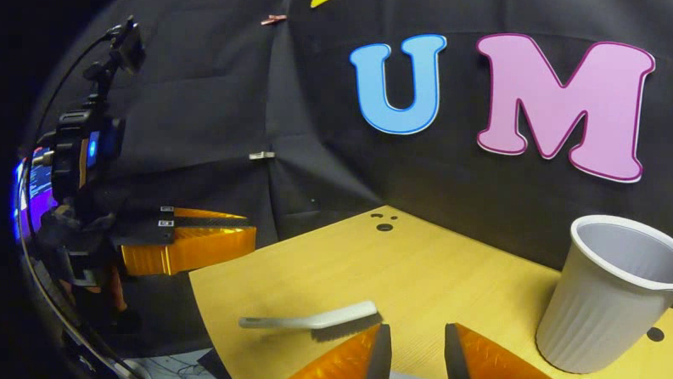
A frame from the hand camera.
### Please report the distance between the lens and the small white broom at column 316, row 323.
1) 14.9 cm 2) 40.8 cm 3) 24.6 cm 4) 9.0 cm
2) 40.8 cm

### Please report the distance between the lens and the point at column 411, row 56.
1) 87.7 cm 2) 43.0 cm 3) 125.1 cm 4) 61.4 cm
4) 61.4 cm

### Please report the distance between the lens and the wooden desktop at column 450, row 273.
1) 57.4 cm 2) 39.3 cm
1) 57.4 cm

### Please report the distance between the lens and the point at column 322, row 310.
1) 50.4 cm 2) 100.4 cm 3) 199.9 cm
1) 50.4 cm

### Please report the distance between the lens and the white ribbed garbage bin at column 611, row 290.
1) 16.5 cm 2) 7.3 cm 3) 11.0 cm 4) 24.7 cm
1) 16.5 cm

